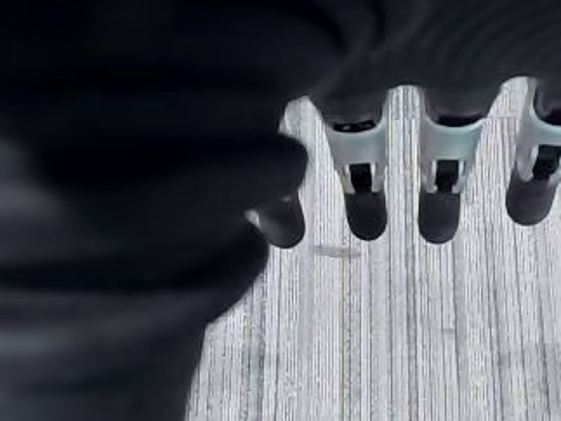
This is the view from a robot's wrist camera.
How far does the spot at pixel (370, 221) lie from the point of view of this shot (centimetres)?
Around 22.0 cm.
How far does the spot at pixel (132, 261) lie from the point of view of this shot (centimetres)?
Around 6.5 cm.
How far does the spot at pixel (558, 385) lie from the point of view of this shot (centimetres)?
Around 54.0 cm.
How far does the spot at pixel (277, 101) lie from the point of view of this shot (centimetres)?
Around 7.0 cm.
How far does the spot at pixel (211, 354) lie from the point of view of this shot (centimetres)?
Around 59.0 cm.
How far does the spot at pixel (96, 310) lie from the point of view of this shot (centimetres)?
Around 6.4 cm.
